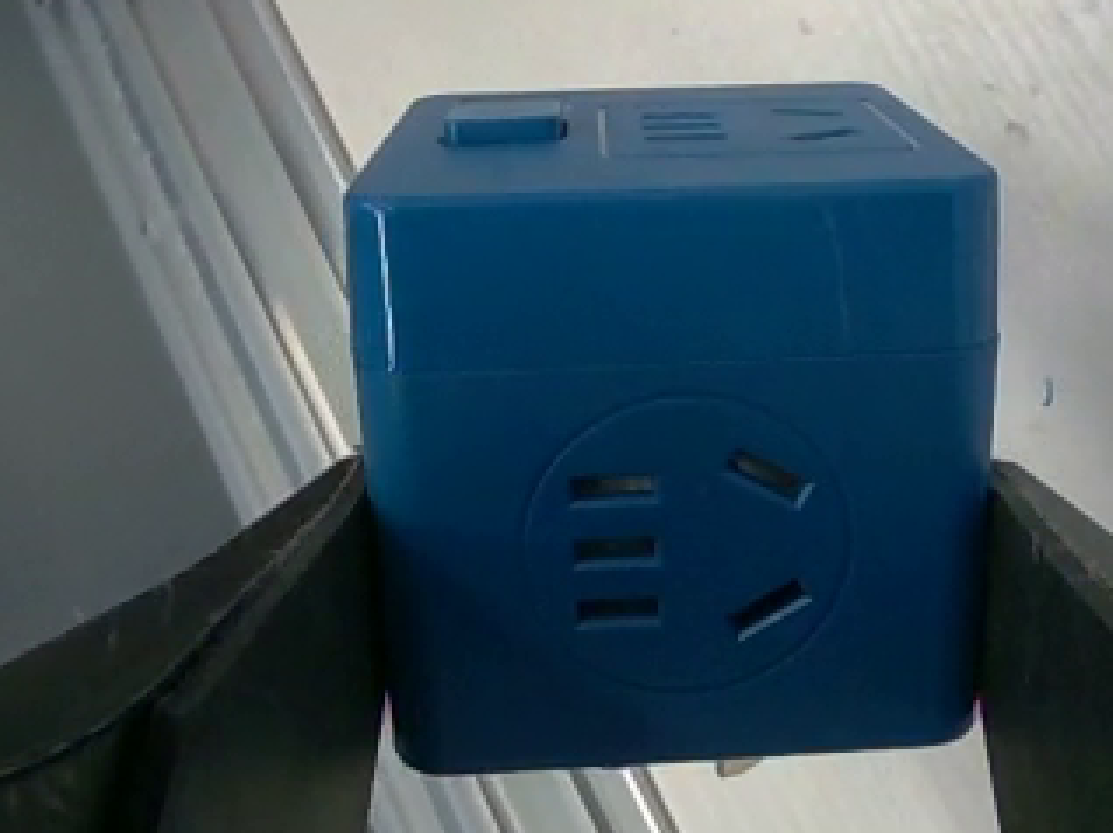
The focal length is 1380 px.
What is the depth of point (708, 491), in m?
0.13
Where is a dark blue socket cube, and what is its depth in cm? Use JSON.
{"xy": [677, 330], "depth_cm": 12.5}
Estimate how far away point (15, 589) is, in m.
0.46
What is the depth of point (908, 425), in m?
0.13
